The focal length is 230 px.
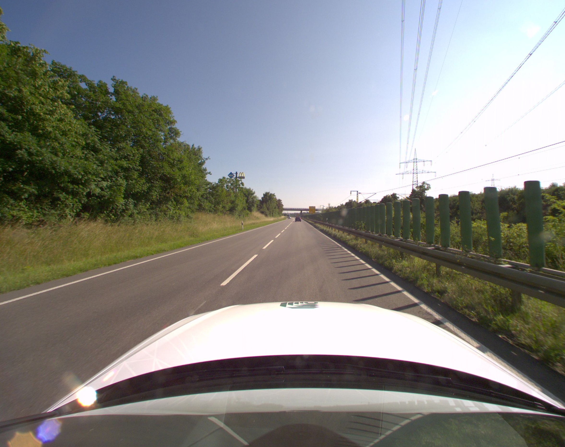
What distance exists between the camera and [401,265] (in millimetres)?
6460

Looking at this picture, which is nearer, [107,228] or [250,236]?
[107,228]

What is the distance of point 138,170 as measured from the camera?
17.1 m

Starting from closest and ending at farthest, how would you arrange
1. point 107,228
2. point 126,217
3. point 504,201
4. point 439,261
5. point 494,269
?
point 494,269 < point 439,261 < point 107,228 < point 126,217 < point 504,201

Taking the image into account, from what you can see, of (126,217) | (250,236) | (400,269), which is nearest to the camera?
(400,269)

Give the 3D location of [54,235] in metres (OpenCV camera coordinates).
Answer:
(-8.77, 0.42, 9.58)

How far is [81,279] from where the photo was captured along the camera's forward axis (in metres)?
6.50

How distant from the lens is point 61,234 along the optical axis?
10.3 m

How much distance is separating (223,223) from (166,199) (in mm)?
11464

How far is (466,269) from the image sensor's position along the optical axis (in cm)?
396

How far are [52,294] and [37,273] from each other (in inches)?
112

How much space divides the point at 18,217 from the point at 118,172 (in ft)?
19.8

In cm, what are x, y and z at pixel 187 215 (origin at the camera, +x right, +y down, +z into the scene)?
(-883, -74, 2244)

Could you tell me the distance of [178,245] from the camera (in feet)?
42.4

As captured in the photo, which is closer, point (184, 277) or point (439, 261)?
point (439, 261)

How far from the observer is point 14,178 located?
10.2m

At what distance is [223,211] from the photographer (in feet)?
114

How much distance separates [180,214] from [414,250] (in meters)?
18.9

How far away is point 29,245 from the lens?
8.71 metres

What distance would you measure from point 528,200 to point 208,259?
8842 millimetres

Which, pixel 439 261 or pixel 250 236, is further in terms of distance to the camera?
pixel 250 236

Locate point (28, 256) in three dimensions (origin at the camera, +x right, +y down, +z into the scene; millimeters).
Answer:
(-7632, 974, 7562)

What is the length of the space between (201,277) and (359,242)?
8626 millimetres
